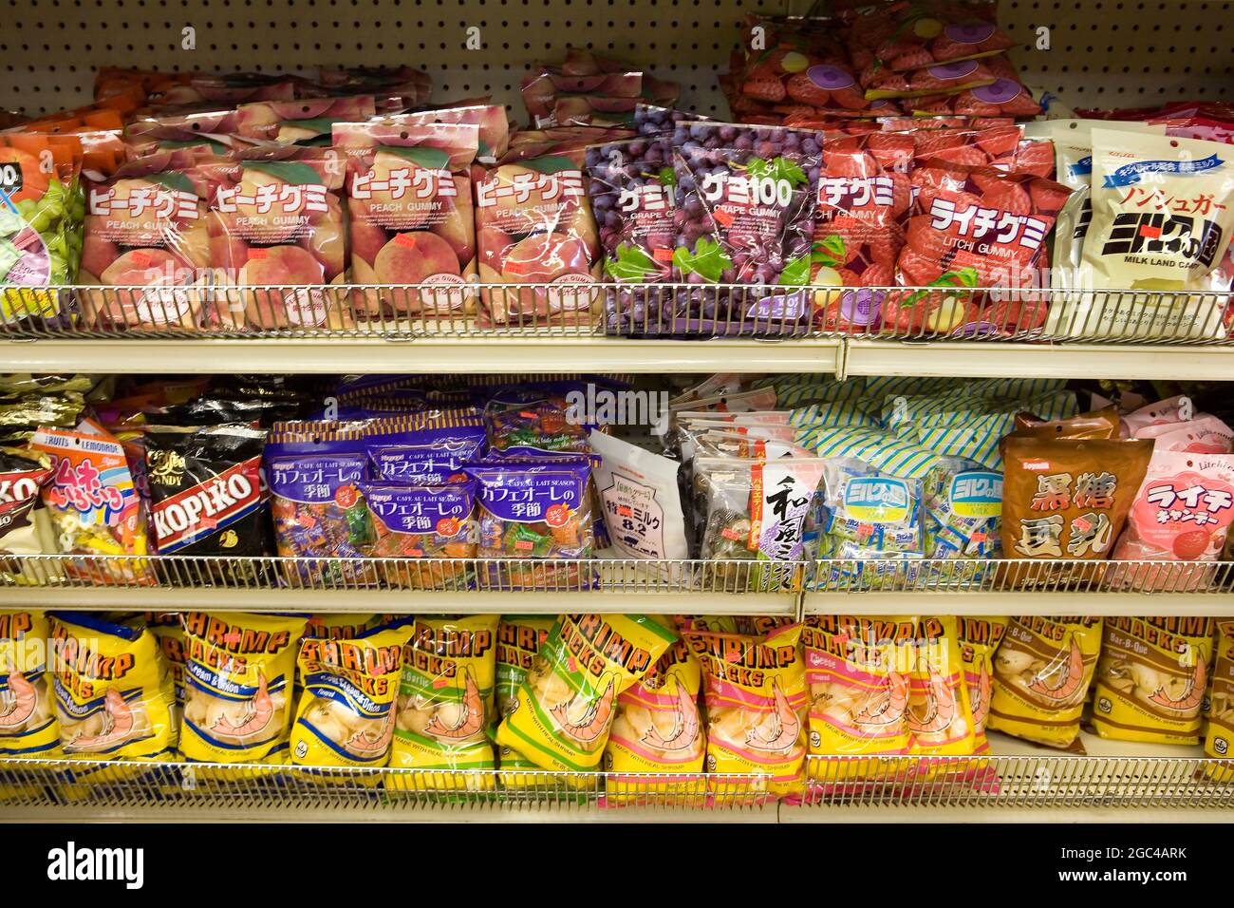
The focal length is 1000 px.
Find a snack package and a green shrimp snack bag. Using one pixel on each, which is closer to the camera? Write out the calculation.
Snack package: at (743, 225), depth ≈ 86.6 cm
Green shrimp snack bag: at (580, 687), depth ≈ 103.4 cm
Depths: 86.6 < 103.4
Answer: snack package
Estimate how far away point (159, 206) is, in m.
0.89
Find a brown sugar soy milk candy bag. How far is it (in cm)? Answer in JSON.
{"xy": [1066, 498], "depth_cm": 93.5}
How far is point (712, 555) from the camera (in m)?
0.98
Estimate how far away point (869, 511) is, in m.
0.97
